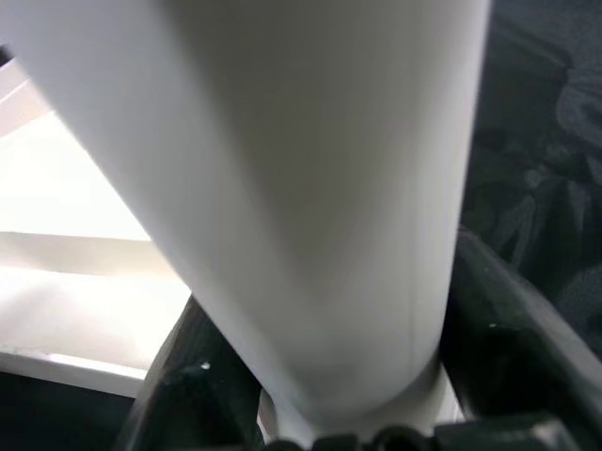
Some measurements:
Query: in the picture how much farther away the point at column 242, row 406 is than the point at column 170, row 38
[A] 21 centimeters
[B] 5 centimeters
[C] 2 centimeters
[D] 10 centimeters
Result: C
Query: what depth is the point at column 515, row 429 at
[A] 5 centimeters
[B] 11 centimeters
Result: A
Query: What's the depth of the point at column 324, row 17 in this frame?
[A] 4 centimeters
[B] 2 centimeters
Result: A
